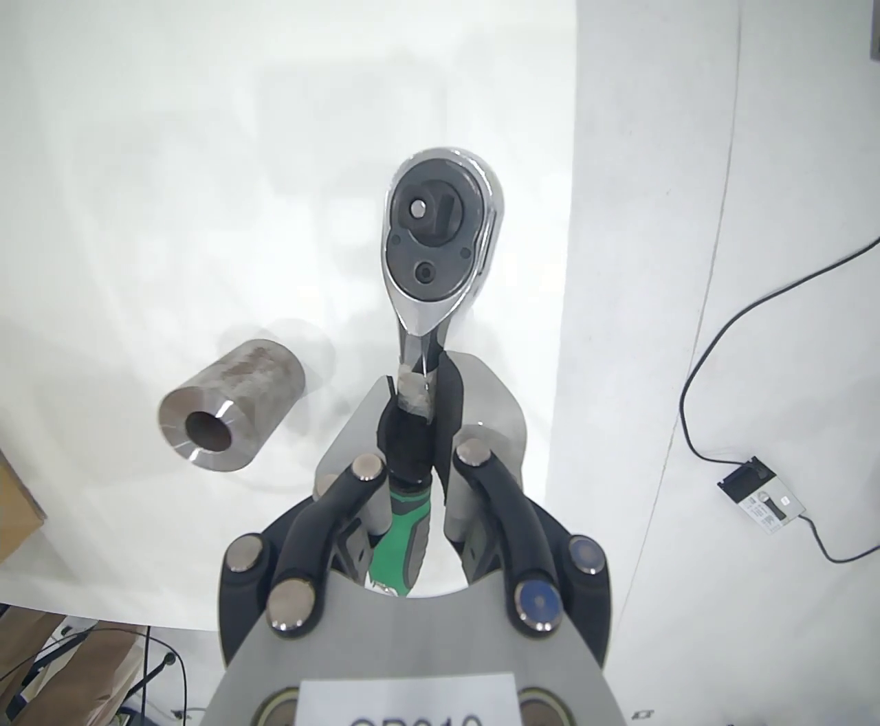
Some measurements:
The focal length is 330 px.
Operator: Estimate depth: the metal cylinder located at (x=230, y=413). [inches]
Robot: 4.5
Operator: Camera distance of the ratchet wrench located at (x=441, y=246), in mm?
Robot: 90
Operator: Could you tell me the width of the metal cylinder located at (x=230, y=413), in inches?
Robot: 1.4
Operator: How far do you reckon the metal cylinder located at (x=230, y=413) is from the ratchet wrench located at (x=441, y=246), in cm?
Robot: 9.1
